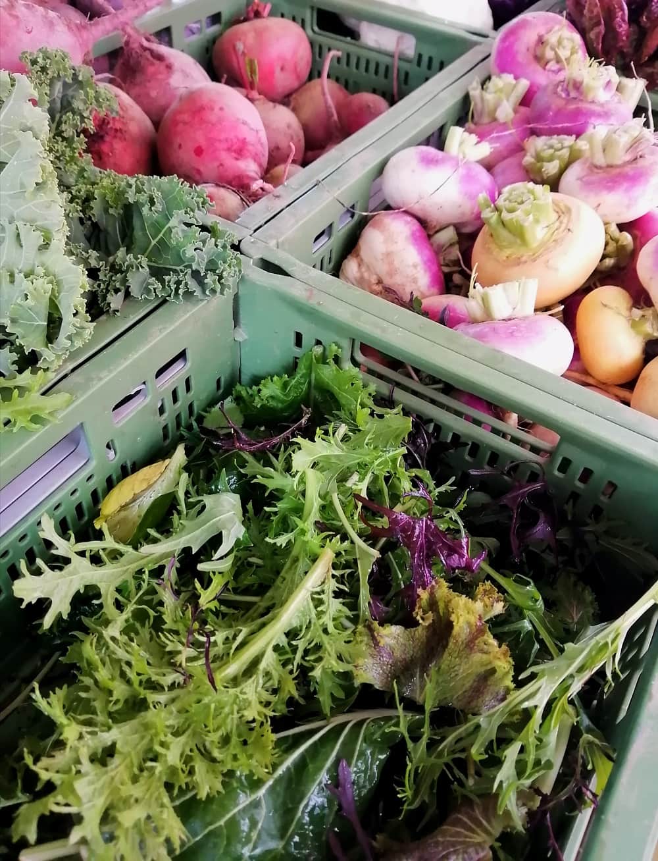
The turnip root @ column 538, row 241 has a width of 8.4 cm.
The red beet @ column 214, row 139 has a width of 8.3 cm.
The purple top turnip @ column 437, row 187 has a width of 8.3 cm.
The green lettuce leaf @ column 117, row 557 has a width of 3.9 cm.
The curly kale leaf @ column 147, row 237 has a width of 10.7 cm.
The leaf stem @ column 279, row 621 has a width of 0.8 cm.
